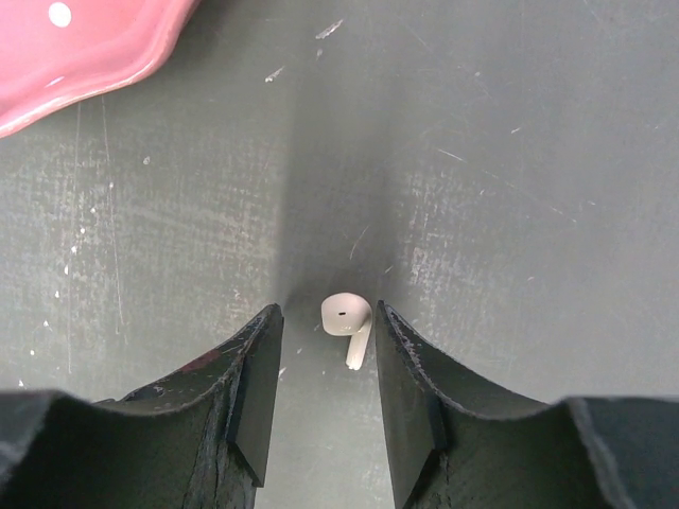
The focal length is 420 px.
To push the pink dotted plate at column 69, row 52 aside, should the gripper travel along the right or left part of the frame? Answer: left
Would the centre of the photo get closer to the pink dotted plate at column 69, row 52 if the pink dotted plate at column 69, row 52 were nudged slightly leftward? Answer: no
